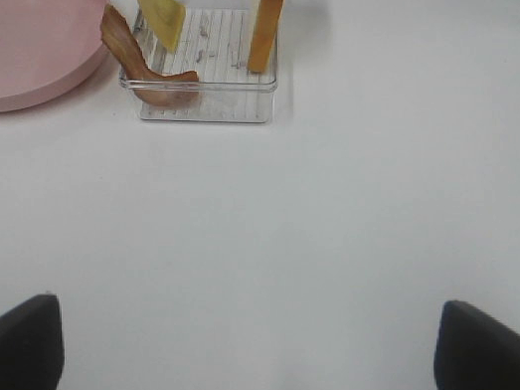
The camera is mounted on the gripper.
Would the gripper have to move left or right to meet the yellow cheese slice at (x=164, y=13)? left
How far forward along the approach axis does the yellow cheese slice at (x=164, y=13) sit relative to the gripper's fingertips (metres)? 0.434 metres
